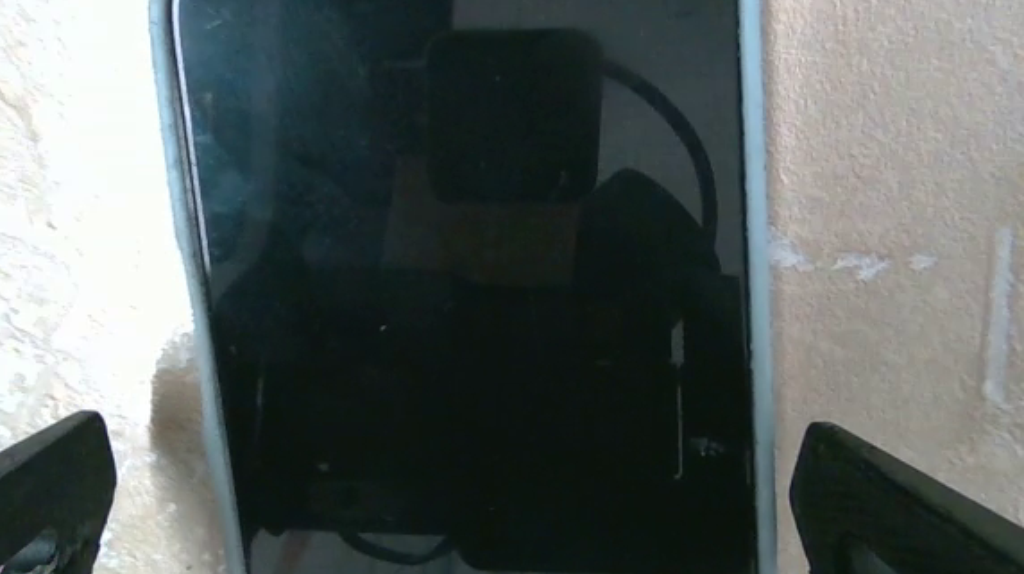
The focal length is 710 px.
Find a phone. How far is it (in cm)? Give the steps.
Location: (460, 101)
Edge pixels: (188, 275), (766, 251)
Apparent size = sqrt((766 - 188)^2 + (275 - 251)^2) = 578 px
Physical size: about 7.7 cm
Depth = focal length * physical size / apparent size = 710 * 7.7 / 578 = 9.5 cm
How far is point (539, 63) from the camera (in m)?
0.088
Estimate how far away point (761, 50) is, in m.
0.092
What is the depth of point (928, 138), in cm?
9.3
